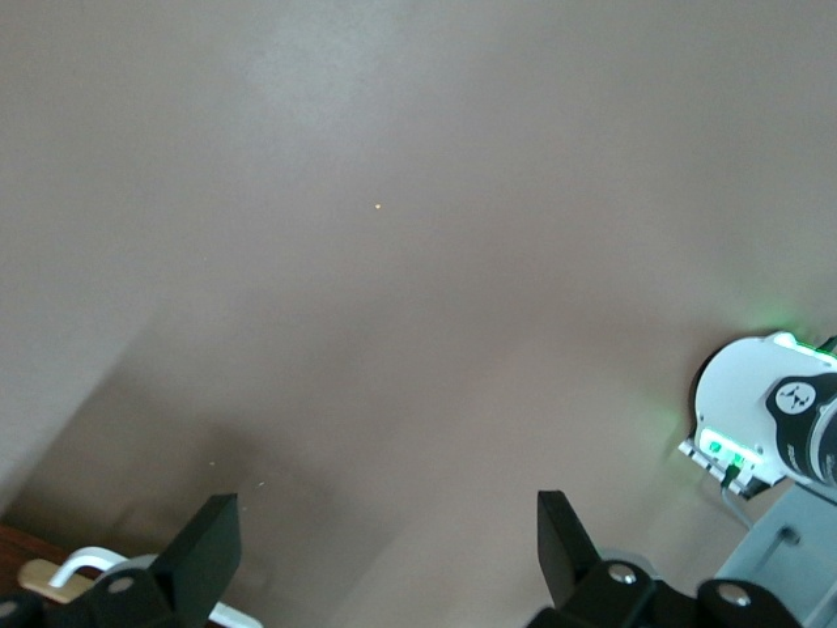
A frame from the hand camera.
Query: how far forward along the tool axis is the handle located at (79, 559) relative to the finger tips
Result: Approximately 18.8 cm.
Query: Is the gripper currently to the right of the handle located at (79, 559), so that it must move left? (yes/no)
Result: Yes
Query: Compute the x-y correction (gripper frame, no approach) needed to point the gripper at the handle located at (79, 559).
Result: Left: 23.7 cm, then down: 14.0 cm.
